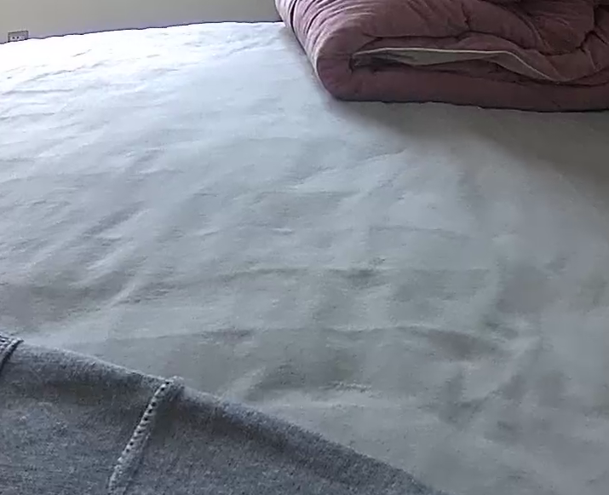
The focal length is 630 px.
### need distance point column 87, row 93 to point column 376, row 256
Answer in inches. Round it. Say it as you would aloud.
Twenty-three inches

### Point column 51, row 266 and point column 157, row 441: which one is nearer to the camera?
Point column 157, row 441

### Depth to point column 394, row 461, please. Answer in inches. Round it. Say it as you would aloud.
Ten inches

